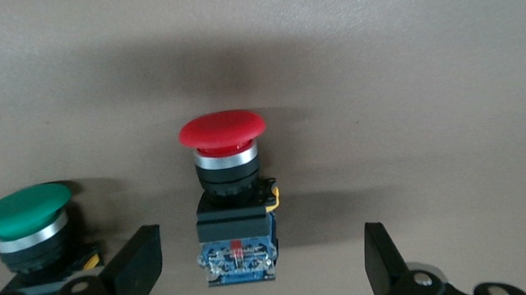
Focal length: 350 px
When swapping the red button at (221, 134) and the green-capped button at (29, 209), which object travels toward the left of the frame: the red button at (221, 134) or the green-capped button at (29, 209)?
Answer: the red button
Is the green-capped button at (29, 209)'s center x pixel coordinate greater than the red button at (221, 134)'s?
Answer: no
